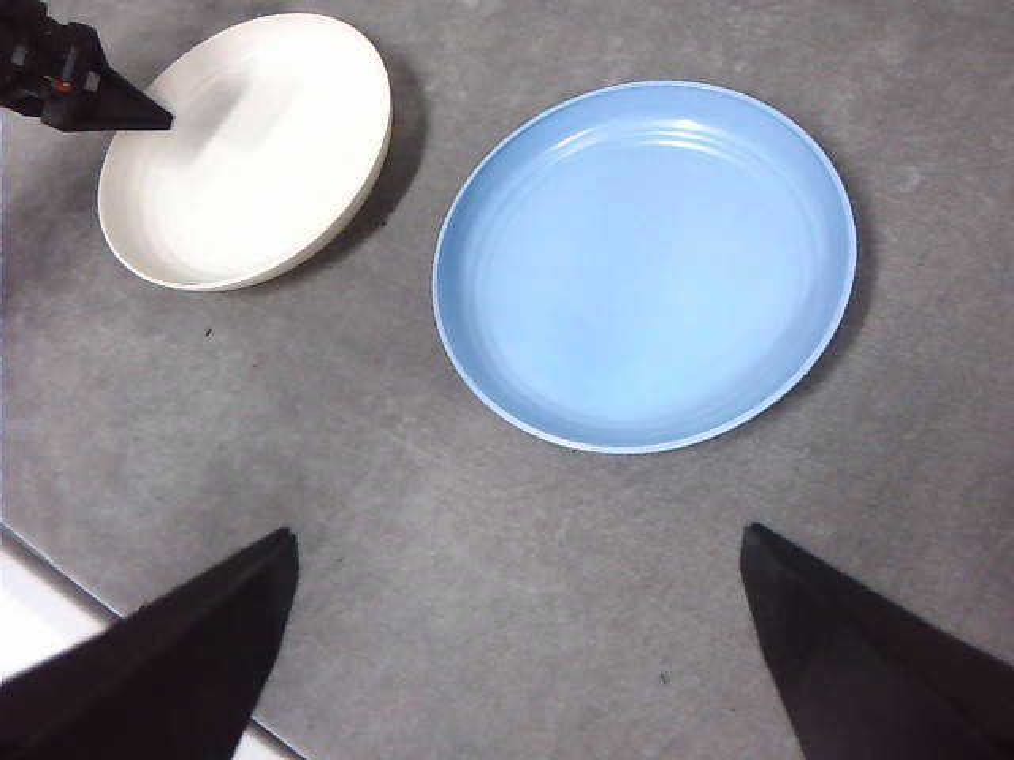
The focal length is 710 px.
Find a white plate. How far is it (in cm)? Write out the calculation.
Position in the image: (255, 151)
Opposite edges: (131, 272), (365, 38)
Apparent size = sqrt((365 - 131)^2 + (272 - 38)^2) = 331 px
Physical size: about 19.6 cm
Depth = focal length * physical size / apparent size = 710 * 19.6 / 331 = 42.0 cm
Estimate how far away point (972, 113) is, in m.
0.349
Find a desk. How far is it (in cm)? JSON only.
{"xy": [477, 540], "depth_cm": 33.9}
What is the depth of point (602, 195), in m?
0.380
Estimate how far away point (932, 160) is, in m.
0.346
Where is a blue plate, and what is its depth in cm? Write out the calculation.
Position in the image: (650, 262)
Opposite edges: (433, 267), (856, 267)
Apparent size = 856 - 433 = 423 px
Physical size: about 19.9 cm
Depth = focal length * physical size / apparent size = 710 * 19.9 / 423 = 33.4 cm
